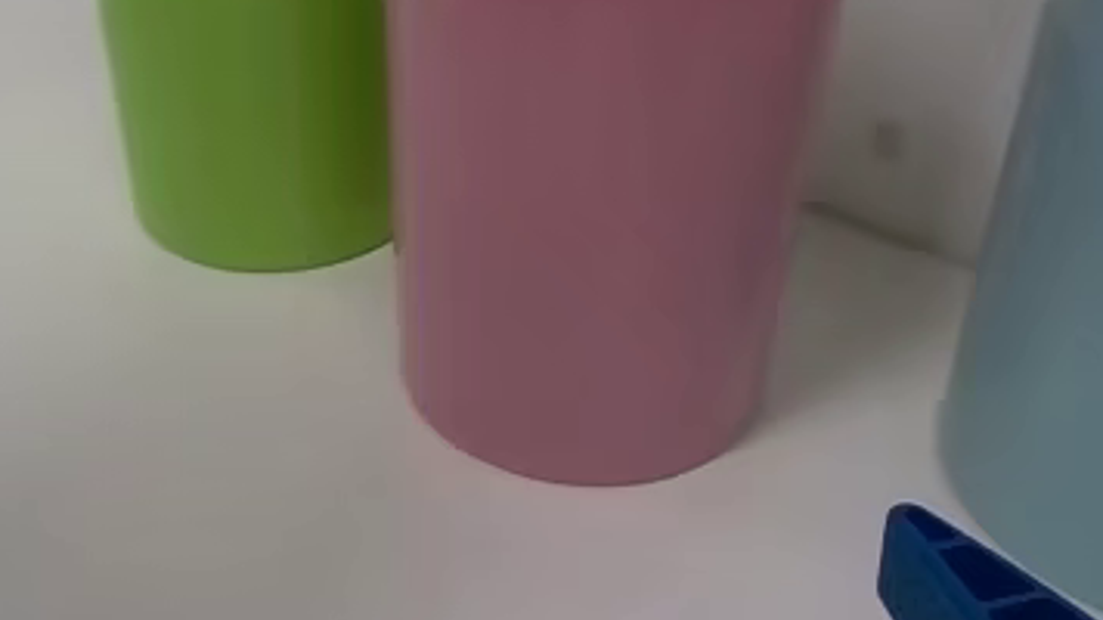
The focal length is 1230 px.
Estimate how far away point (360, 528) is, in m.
0.432
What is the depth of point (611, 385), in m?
0.421
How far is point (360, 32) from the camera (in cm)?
51.6
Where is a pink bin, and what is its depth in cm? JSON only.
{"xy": [608, 60], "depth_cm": 35.2}
